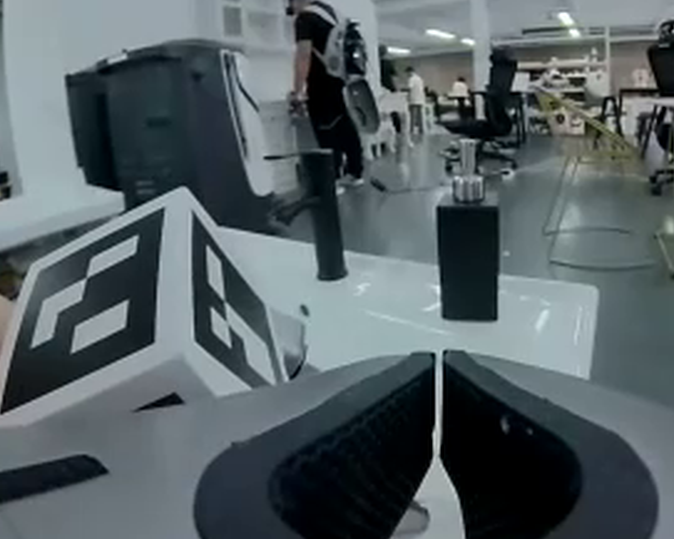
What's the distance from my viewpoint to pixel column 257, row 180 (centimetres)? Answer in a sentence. The distance between the lens and pixel column 257, row 180 is 187.9 centimetres.
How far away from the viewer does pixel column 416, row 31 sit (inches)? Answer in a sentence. Pixel column 416, row 31 is at a depth of 192.1 inches.
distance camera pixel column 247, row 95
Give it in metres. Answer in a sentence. In this image, the depth of pixel column 247, row 95 is roughly 1.746 metres.
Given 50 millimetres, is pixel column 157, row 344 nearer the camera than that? no
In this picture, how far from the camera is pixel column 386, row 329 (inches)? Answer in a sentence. Looking through the camera, pixel column 386, row 329 is about 16.0 inches away.
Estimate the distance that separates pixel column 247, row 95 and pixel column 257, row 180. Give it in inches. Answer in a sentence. The vector from pixel column 247, row 95 to pixel column 257, row 180 has a length of 16.6 inches.
